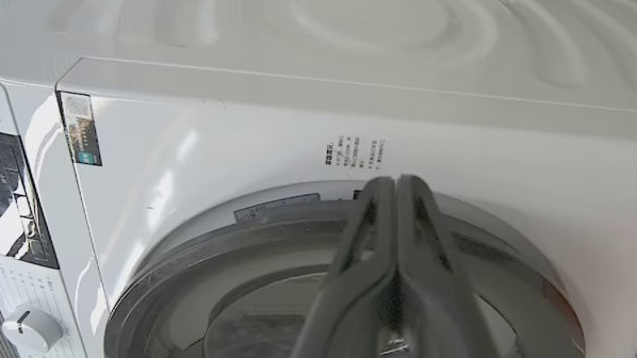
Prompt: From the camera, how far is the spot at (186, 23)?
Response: I'd say 54.4 centimetres.

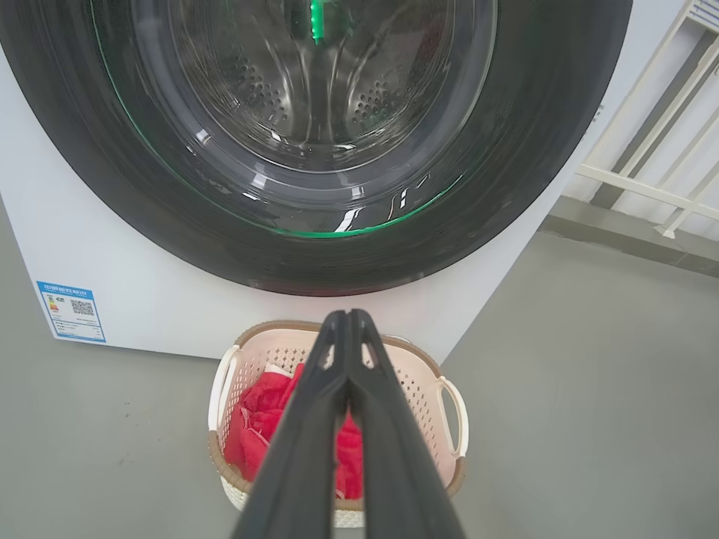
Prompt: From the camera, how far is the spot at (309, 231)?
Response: I'd say 42.2 centimetres.

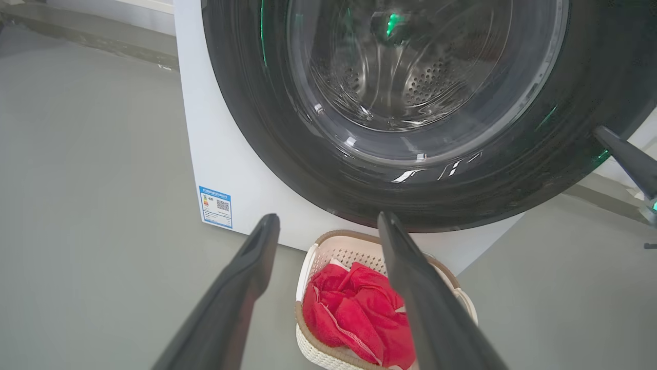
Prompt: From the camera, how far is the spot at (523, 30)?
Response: I'd say 28.3 centimetres.

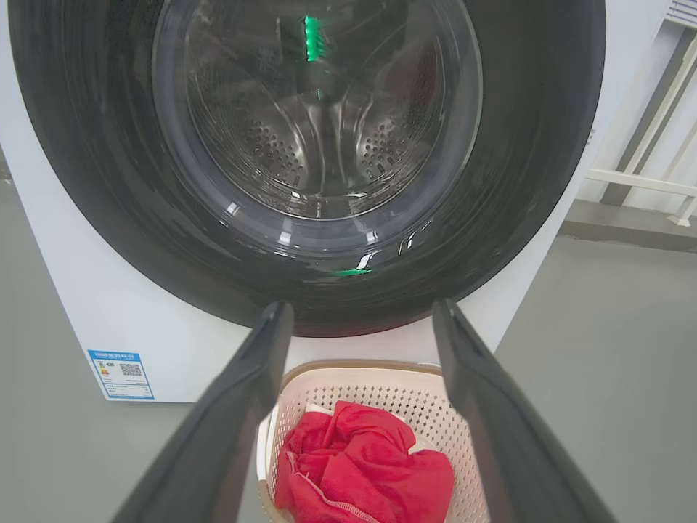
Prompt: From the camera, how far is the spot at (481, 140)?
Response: I'd say 36.5 centimetres.

